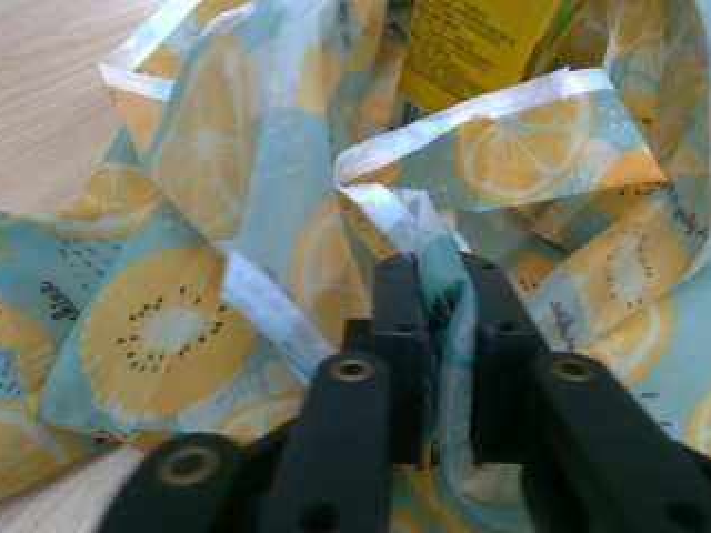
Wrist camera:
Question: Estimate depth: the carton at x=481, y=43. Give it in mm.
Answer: 143

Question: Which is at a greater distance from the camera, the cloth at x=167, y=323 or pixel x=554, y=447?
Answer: cloth at x=167, y=323

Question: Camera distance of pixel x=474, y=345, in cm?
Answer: 8.1

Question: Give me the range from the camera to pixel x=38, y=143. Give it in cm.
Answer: 18.6

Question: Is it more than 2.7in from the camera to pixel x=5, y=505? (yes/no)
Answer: Yes

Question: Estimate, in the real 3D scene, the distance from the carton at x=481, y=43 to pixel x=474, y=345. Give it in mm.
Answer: 103

